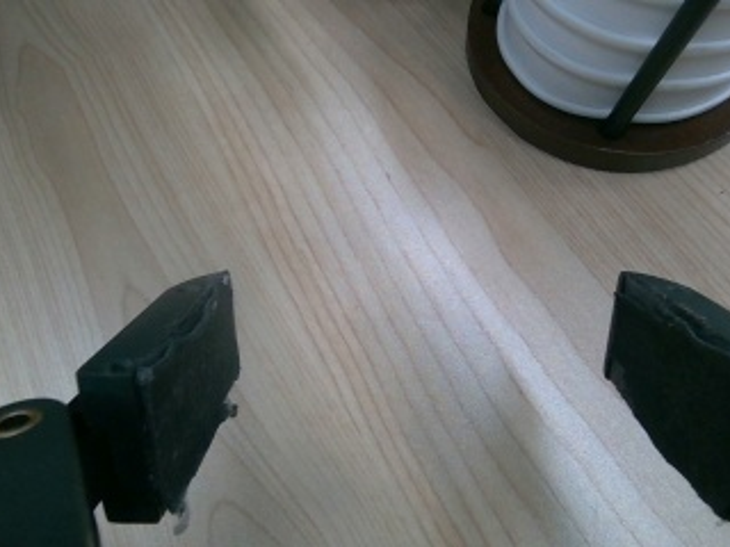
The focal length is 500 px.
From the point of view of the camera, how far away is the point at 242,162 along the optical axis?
0.587ft

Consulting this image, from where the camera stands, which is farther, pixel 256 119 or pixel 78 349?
pixel 256 119

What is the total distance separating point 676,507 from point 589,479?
0.073ft

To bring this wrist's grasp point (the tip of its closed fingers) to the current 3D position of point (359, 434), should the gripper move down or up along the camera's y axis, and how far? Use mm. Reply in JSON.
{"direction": "down", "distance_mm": 39}

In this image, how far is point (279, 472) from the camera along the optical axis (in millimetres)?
140

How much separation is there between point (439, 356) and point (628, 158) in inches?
3.47

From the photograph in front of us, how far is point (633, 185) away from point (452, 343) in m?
0.081

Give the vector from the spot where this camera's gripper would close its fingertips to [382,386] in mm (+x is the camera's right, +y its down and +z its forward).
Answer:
(-8, 27, 34)

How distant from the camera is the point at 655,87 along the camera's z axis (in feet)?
0.433

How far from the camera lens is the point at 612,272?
151mm

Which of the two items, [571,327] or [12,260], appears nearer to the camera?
[571,327]

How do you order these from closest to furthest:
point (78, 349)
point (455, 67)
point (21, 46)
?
point (78, 349) → point (455, 67) → point (21, 46)

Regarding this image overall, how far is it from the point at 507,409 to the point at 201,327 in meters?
0.095

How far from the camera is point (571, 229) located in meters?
0.157

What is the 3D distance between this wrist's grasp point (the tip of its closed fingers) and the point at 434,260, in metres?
0.048

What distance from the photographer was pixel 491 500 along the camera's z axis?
13.2cm

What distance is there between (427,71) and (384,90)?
0.018 metres

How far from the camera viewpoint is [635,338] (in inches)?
3.35

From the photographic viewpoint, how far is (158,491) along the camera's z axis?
6.8cm

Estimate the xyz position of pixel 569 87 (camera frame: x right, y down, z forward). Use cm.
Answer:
(6.3, -5.7, 15.0)

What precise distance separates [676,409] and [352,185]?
0.397 feet

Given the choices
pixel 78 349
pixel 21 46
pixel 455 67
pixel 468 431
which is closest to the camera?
pixel 468 431

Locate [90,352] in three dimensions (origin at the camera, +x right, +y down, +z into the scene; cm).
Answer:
(-8.7, 2.5, 15.9)

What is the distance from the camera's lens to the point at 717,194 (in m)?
0.157

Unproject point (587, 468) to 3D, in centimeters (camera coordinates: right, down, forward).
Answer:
(6.0, 5.3, 13.2)

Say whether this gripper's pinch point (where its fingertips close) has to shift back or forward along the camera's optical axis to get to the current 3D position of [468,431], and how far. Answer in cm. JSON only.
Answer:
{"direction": "forward", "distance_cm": 2.7}

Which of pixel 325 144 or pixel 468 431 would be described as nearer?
pixel 468 431
